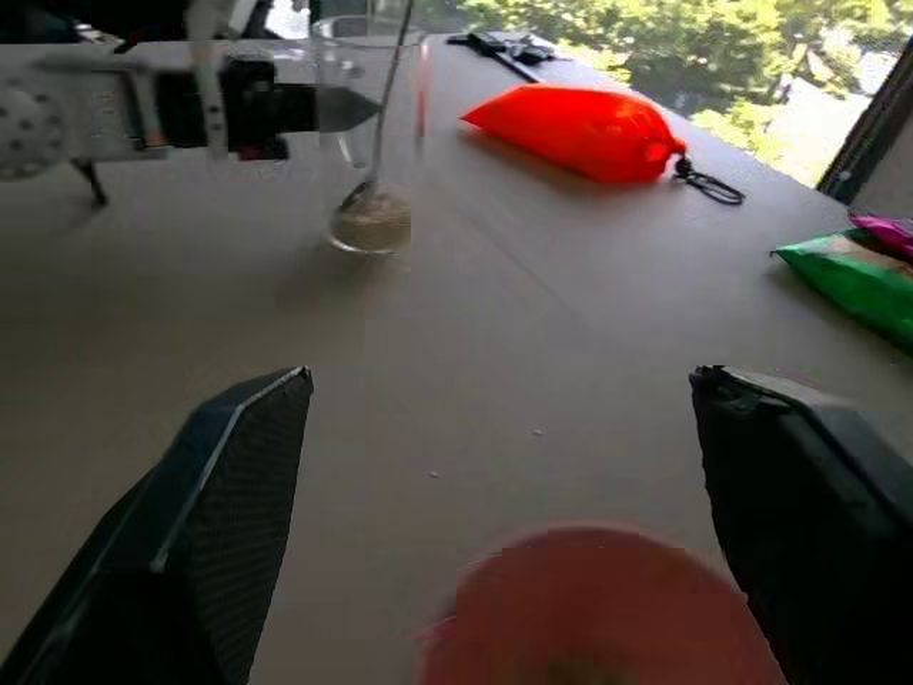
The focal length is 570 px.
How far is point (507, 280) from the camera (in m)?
0.415
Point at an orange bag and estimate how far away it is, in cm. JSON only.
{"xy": [607, 136], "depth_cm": 51.4}
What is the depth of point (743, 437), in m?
0.080
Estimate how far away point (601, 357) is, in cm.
36.8
